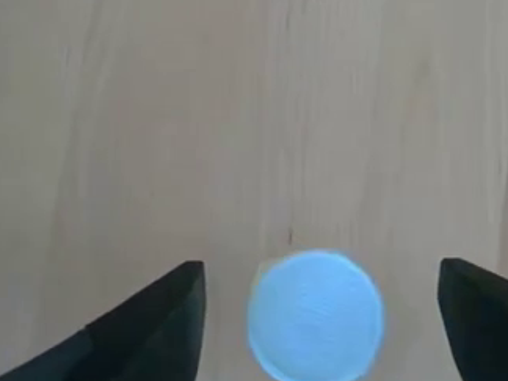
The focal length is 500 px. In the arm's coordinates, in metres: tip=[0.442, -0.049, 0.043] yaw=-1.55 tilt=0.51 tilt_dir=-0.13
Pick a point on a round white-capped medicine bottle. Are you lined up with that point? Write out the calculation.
Round white-capped medicine bottle: at (315, 320)
Spot straight below the gripper: (330, 283)
Error right in the picture: about -0.005 m
Error up in the picture: about -0.006 m
Picture right, in the arm's axes = (cos(yaw), sin(yaw)) = (cos(-1.55), sin(-1.55)) = (0.021, -1.000)
Picture up, in the arm's axes = (-sin(yaw), cos(yaw)) = (1.000, 0.021)
Move = error right * picture right + error up * picture up = -0.005 * (0.021, -1.000) + (-0.006) * (1.000, 0.021) = (-0.006, 0.005) m
Goal = tip + move = (0.442, -0.049) + (-0.006, 0.005) = (0.436, -0.044) m
Length of the move = sqrt((-0.006)^2 + 0.005^2) = 0.008 m
Lined up (within 0.02 m)? 0.008 < 0.02, so yes
